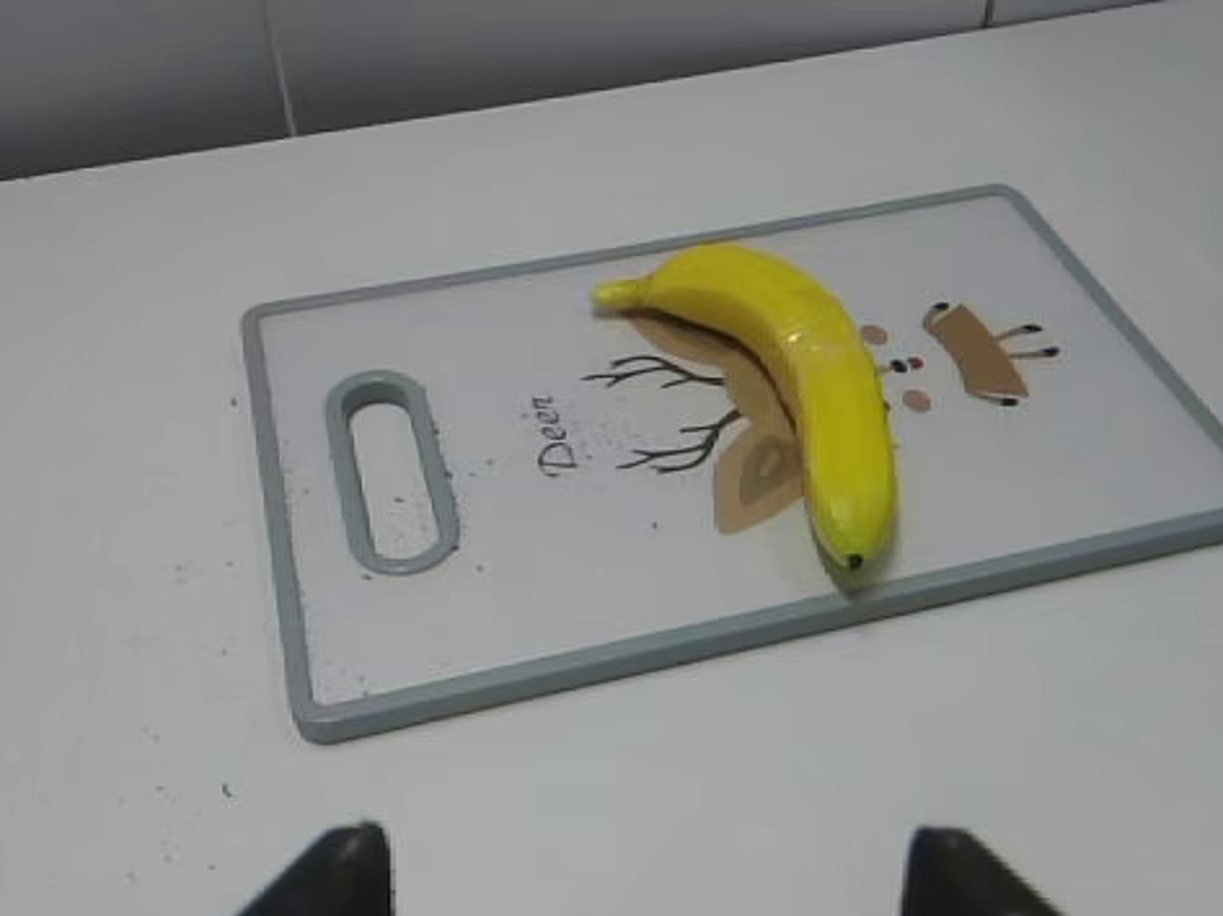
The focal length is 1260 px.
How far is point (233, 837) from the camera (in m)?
0.39
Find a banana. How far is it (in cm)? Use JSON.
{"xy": [751, 296], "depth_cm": 50.4}
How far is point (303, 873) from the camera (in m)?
0.10
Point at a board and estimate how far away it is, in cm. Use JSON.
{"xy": [577, 516], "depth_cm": 46.9}
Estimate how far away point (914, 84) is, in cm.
67.6
